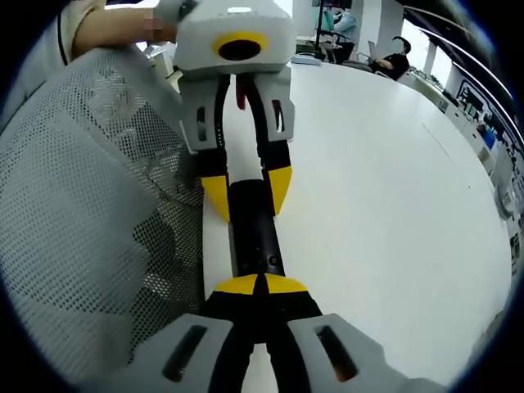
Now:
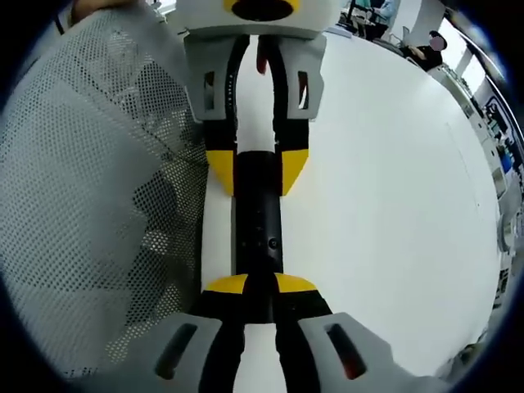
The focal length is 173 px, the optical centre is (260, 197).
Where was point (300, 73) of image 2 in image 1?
[273, 101]
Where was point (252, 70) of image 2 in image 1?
[234, 107]
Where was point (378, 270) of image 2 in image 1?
[384, 269]
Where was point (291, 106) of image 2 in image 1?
[270, 130]
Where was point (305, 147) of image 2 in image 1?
[288, 165]
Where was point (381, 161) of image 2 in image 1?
[364, 169]
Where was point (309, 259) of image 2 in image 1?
[312, 271]
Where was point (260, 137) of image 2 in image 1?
[248, 168]
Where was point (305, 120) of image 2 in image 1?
[284, 141]
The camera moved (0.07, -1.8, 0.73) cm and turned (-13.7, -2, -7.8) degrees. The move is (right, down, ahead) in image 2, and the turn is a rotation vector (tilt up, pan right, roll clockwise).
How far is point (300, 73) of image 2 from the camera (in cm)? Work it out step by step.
Same point in image 1: (273, 101)
Lens distortion: too large to triangulate
Depth ≈ 8.6 cm
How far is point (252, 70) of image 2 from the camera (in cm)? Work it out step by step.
Same point in image 1: (234, 107)
Lens distortion: too large to triangulate
Depth ≈ 23.3 cm
